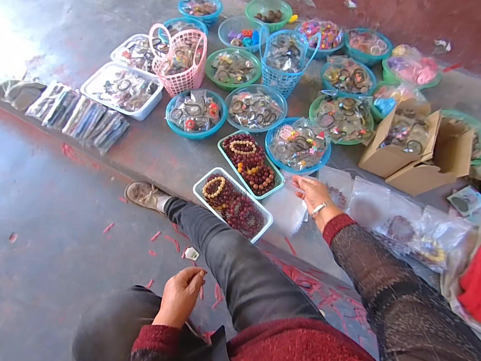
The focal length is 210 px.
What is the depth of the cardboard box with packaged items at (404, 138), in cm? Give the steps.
Opposite edges: (426, 102), (383, 178)
Physical span ≈ 30.6 cm
Apparent span = √((426 − 383)² + (178 − 102)²) = 87 px
Depth = focal length × physical span / apparent span = 210 × 30.6 / 87 = 73.9 cm
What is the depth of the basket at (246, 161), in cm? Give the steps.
Opposite edges: (228, 135), (272, 194)
Physical span ≈ 25.4 cm
Apparent span = √((272 − 228)² + (194 − 135)²) = 74 px
Depth = focal length × physical span / apparent span = 210 × 25.4 / 74 = 72.1 cm
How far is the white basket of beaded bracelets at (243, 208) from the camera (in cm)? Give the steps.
Opposite edges: (203, 176), (263, 233)
Physical span ≈ 27.4 cm
Apparent span = √((263 − 203)² + (233 − 176)²) = 83 px
Depth = focal length × physical span / apparent span = 210 × 27.4 / 83 = 69.3 cm
